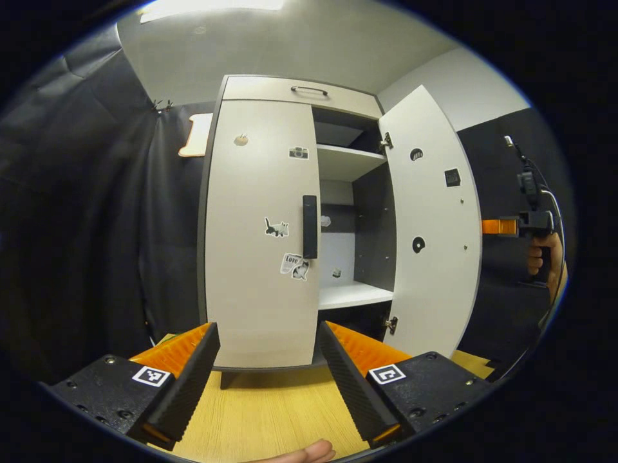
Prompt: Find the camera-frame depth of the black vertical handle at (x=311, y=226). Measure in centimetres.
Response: About 40.4 cm.

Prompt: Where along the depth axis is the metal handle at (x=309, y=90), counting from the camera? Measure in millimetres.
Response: About 488 mm.

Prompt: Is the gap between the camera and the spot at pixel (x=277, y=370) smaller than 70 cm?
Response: Yep.

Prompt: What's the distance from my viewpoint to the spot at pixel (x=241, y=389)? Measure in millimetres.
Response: About 417 mm.

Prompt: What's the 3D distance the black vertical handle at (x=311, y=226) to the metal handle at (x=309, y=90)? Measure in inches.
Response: About 18.9 in.

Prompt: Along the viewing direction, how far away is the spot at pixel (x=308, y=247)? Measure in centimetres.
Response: About 40.1 cm.

